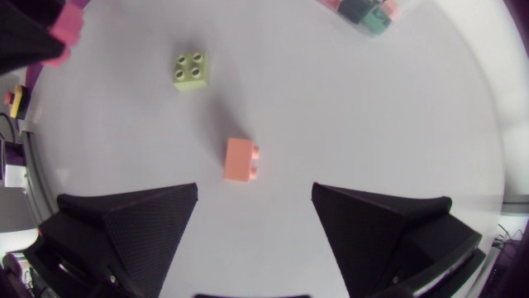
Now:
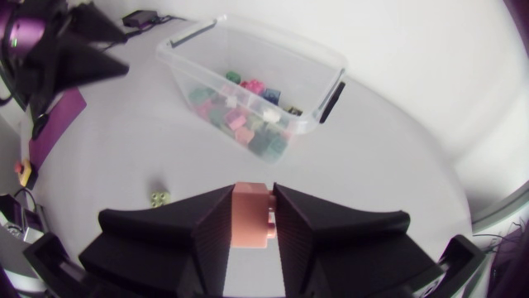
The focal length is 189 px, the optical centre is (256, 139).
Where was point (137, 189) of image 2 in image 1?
[152, 60]
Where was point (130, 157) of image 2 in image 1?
[145, 23]
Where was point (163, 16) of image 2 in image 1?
out of view
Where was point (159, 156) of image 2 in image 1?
[195, 13]
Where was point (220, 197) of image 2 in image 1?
on the gripper
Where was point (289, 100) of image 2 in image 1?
out of view
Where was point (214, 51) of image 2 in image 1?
out of view
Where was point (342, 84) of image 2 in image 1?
out of view
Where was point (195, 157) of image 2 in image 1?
[255, 11]
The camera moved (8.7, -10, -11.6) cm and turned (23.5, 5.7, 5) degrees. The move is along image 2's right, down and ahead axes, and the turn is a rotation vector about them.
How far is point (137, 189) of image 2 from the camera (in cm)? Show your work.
Same point in image 1: (152, 60)
Lens distortion: too large to triangulate
Estimated depth ≈ 30.4 cm
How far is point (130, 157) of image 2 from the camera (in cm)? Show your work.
Same point in image 1: (145, 23)
Lens distortion: too large to triangulate
Estimated depth ≈ 33.7 cm
